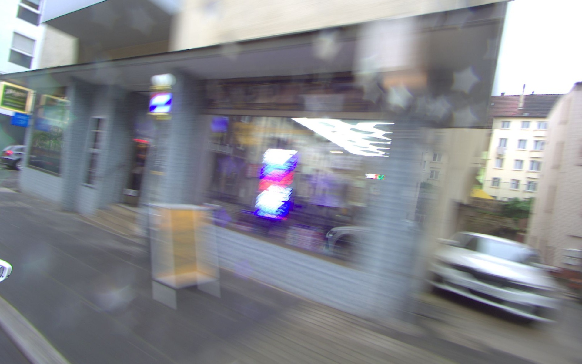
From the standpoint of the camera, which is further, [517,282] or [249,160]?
[249,160]

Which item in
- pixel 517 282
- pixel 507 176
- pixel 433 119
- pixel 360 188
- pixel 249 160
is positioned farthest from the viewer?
pixel 507 176

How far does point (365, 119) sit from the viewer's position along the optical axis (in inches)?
154

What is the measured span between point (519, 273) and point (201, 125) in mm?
6397

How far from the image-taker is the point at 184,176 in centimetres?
563

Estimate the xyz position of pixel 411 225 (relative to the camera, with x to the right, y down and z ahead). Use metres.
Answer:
(1.43, 0.41, 3.61)

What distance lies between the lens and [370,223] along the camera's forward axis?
3755 mm

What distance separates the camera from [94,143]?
7648 mm

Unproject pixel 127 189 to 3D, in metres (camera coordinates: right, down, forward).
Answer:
(-4.39, -0.01, 7.95)

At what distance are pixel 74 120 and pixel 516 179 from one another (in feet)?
186

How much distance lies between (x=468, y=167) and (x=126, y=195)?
10.7 m

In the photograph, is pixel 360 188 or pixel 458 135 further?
pixel 360 188

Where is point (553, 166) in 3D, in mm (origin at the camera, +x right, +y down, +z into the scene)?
(18054, -1604, 20642)

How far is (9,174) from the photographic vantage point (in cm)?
1493

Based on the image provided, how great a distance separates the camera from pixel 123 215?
717 cm

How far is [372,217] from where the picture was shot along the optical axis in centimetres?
375

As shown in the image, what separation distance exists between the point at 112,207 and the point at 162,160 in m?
2.67

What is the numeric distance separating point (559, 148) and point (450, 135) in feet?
65.5

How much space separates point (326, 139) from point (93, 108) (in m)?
6.54

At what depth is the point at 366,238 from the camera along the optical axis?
380cm

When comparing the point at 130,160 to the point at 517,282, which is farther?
the point at 130,160

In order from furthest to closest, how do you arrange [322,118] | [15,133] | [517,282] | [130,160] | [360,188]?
[15,133] > [360,188] > [130,160] > [517,282] > [322,118]

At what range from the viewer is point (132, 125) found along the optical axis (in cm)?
771
